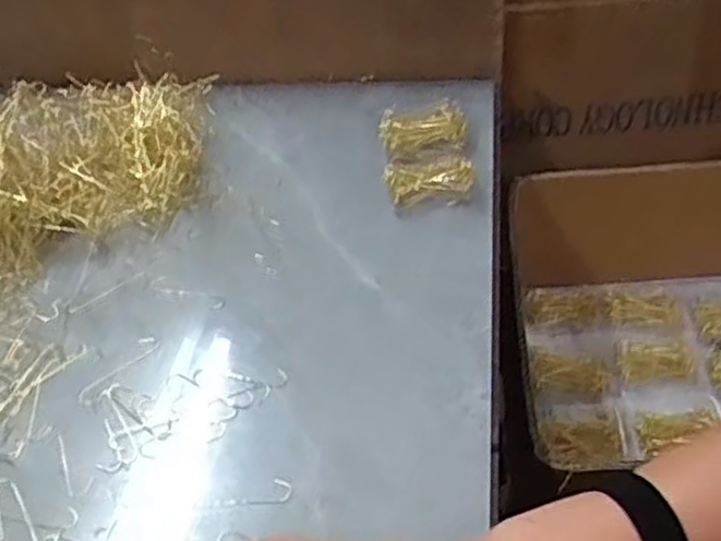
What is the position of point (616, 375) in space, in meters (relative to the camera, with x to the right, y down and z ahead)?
(0.250, 0.103, 0.758)

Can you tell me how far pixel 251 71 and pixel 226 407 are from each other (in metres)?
0.446

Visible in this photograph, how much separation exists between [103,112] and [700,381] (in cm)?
61.0

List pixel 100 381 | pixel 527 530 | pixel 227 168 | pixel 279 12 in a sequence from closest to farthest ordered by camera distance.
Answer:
pixel 527 530, pixel 100 381, pixel 227 168, pixel 279 12

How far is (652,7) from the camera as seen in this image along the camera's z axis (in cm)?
77.7

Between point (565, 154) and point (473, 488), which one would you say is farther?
point (565, 154)

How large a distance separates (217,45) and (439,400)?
19.19 inches

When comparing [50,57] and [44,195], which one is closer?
[44,195]

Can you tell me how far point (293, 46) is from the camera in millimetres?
801

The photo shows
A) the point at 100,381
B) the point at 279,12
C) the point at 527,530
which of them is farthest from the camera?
the point at 279,12

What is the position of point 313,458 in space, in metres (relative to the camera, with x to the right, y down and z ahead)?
(-0.028, 0.113, 0.471)

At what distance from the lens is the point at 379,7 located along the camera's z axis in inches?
29.62

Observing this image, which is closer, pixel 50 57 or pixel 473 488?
pixel 473 488

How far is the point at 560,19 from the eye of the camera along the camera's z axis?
776 millimetres

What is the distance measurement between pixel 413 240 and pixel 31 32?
0.480 m

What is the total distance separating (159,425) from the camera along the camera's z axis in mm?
497

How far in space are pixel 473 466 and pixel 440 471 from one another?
2.0 centimetres

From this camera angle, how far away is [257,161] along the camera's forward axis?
28.13 inches

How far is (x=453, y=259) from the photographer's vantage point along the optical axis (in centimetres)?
58.6

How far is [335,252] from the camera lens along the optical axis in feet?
2.005

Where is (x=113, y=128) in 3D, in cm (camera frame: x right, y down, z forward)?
(-21.7, -12.6, 69.8)

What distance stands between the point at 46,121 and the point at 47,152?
31mm

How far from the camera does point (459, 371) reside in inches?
19.98
